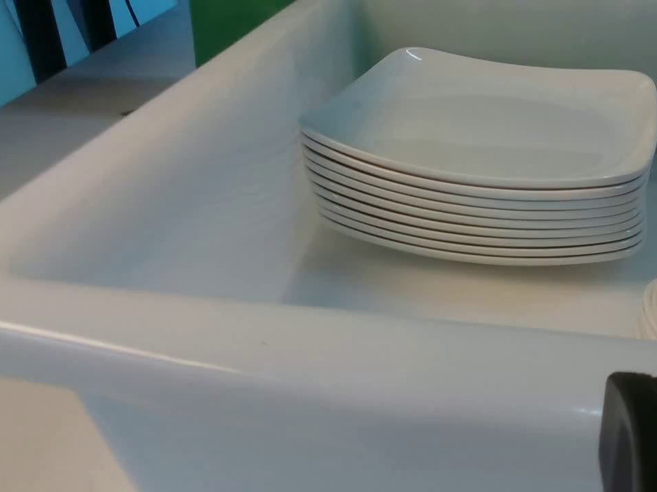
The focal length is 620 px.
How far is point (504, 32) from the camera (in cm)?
56.9
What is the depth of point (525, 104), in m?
0.501
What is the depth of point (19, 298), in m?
0.165
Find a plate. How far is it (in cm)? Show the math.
Position in the image: (449, 117)
Edges: (326, 103), (656, 139)
Apparent size = sqrt((656 - 326)**2 + (139 - 103)**2) = 332 px
Physical size ~ 23.1 cm
Depth = focal length * physical size / apparent size = 620 * 23.1 / 332 = 43.1 cm
